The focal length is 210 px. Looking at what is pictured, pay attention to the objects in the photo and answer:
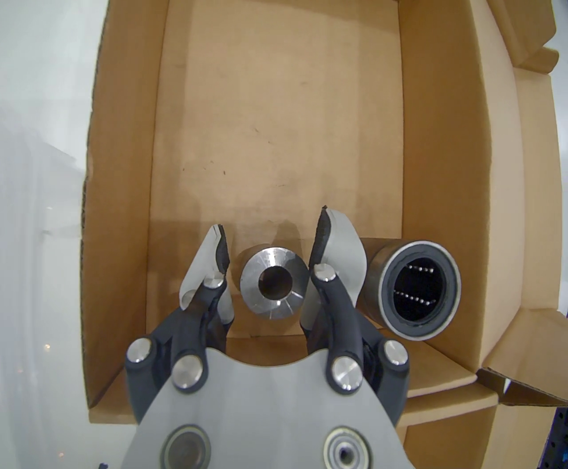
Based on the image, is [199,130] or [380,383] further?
[199,130]

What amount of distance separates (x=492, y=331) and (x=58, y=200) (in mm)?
299

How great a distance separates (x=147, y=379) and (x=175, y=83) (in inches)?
6.94

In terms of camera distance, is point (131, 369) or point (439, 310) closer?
point (131, 369)

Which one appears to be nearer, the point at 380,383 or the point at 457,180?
the point at 380,383

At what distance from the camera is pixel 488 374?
0.381 ft

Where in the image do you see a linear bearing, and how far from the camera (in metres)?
(415, 288), 0.115 metres

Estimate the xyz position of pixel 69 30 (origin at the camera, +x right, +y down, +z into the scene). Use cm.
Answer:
(-15.8, -14.8, 14.1)

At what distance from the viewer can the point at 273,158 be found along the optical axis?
0.16m

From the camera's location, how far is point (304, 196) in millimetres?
166

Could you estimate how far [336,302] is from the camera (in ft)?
0.26

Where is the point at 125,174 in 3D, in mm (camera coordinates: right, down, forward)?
(-81, -27, 112)

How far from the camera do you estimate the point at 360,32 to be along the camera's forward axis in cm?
17.5

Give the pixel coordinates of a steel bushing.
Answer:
(274,281)

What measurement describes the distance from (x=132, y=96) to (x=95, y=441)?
176 mm

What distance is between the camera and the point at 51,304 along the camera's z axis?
0.14 meters

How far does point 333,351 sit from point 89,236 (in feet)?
0.34

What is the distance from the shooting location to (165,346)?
0.236 feet

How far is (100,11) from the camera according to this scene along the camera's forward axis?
0.14 metres
